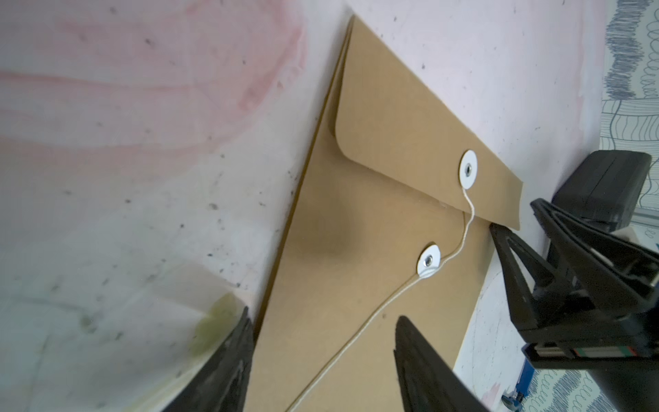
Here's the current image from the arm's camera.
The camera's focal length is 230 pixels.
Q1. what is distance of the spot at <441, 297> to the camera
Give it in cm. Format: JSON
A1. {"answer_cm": 18.7}

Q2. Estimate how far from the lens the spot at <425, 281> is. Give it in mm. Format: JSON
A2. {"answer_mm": 166}

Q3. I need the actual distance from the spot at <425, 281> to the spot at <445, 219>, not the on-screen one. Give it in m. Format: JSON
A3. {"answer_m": 0.043}

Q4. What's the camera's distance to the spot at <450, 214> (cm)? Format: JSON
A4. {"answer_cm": 16.5}

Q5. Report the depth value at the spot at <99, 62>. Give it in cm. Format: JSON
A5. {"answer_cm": 5.8}

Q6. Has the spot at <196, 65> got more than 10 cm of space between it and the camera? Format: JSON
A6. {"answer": false}

